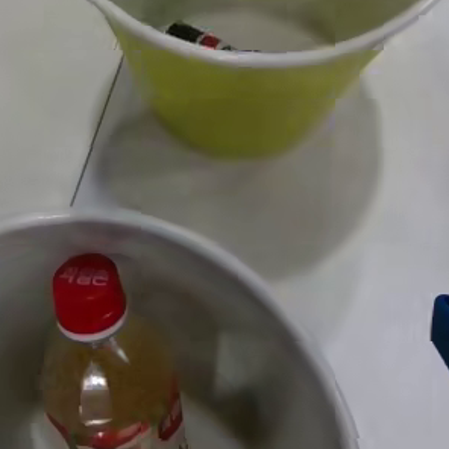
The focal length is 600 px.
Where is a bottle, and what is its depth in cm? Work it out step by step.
Pixel: (114, 392)
Opposite edges: (60, 430), (178, 391)
Size in the image = √((178 - 60)² + (430 - 391)²) = 124 px
True size ≈ 5.9 cm
Distance from the camera = focal length × true size / size in the image = 600 × 5.9 / 124 = 28.5 cm
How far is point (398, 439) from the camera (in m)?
0.412
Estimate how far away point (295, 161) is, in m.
0.468
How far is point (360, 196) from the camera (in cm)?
46.0
